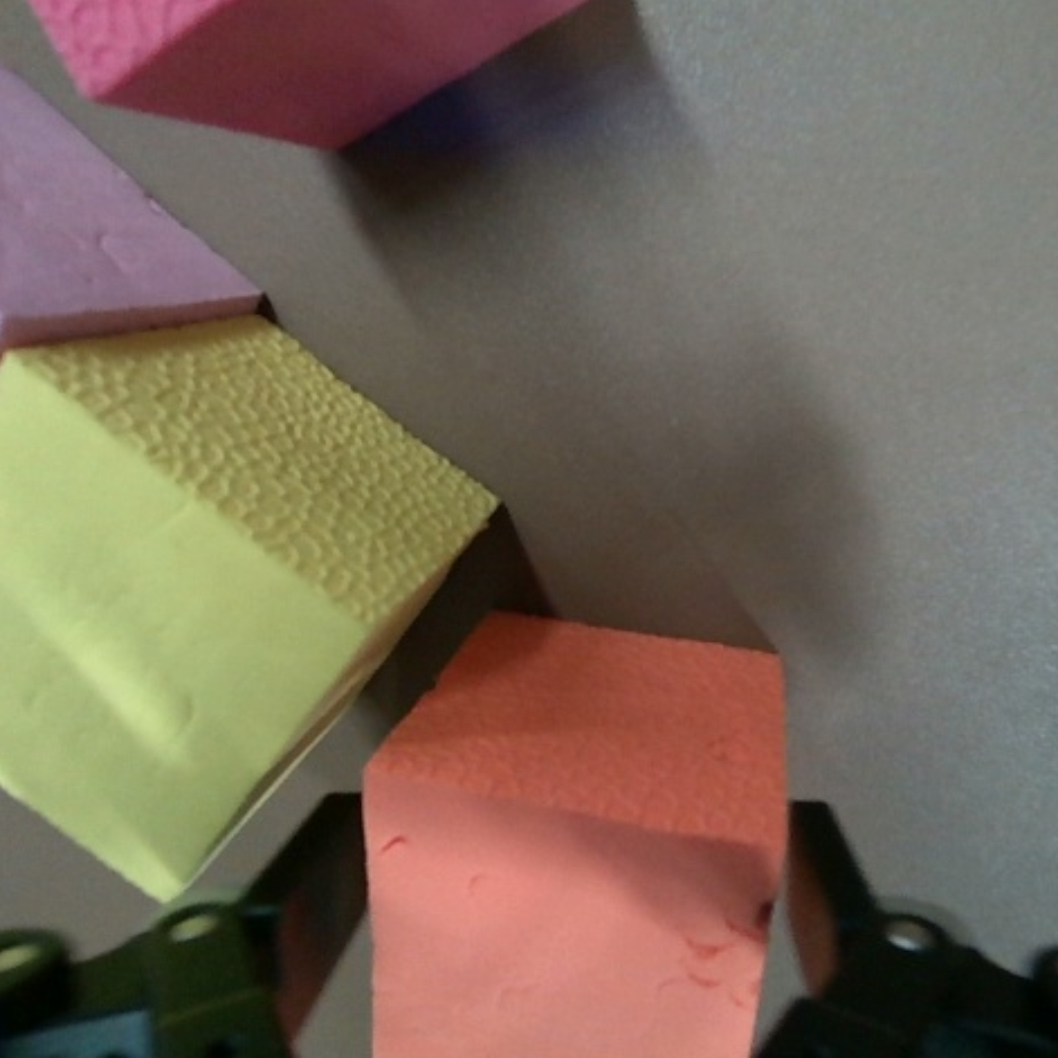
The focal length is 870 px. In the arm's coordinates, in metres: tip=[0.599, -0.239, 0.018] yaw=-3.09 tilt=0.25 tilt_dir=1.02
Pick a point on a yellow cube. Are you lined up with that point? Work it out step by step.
Yellow cube: pixel (153, 589)
Spot straight below the gripper: (576, 857)
Gap right in the picture ≈ -0.049 m
Gap up in the picture ≈ 0.067 m
Picture right, in the arm's axes = (cos(yaw), sin(yaw)) = (cos(-3.09), sin(-3.09)) = (-0.999, -0.052)
Picture up, in the arm's axes = (-sin(yaw), cos(yaw)) = (0.052, -0.999)
Move = gap right × picture right + gap up × picture up = -0.049 × (-0.999, -0.052) + 0.067 × (0.052, -0.999) = (0.052, -0.064) m
Goal = tip + move = (0.599, -0.239) + (0.052, -0.064) = (0.651, -0.303) m
Length of the move = √(0.052² + (-0.064)²) = 0.082 m
Lined up (within 0.02 m)? 0.082 ≥ 0.02, so no
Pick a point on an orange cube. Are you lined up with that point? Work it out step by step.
Orange cube: pixel (580, 859)
Spot straight below the gripper: (576, 857)
Gap right in the picture ≈ 0.009 m
Gap up in the picture ≈ 0.028 m
Picture right, in the arm's axes = (cos(yaw), sin(yaw)) = (cos(-3.09), sin(-3.09)) = (-0.999, -0.052)
Picture up, in the arm's axes = (-sin(yaw), cos(yaw)) = (0.052, -0.999)
Move = gap right × picture right + gap up × picture up = 0.009 × (-0.999, -0.052) + 0.028 × (0.052, -0.999) = (-0.008, -0.028) m
Goal = tip + move = (0.599, -0.239) + (-0.008, -0.028) = (0.591, -0.267) m
Length of the move = √((-0.008)² + (-0.028)²) = 0.029 m
Lined up (within 0.02 m)? 0.029 ≥ 0.02, so no
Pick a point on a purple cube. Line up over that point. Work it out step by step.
Purple cube: pixel (19, 252)
Spot straight below the gripper: (576, 857)
Gap right in the picture ≈ -0.070 m
Gap up in the picture ≈ 0.111 m
Picture right, in the arm's axes = (cos(yaw), sin(yaw)) = (cos(-3.09), sin(-3.09)) = (-0.999, -0.052)
Picture up, in the arm's axes = (-sin(yaw), cos(yaw)) = (0.052, -0.999)
Move = gap right × picture right + gap up × picture up = -0.070 × (-0.999, -0.052) + 0.111 × (0.052, -0.999) = (0.076, -0.107) m
Goal = tip + move = (0.599, -0.239) + (0.076, -0.107) = (0.675, -0.346) m
Length of the move = √(0.076² + (-0.107)²) = 0.131 m
Lined up before the move (within 0.02 m)? 0.131 ≥ 0.02, so no
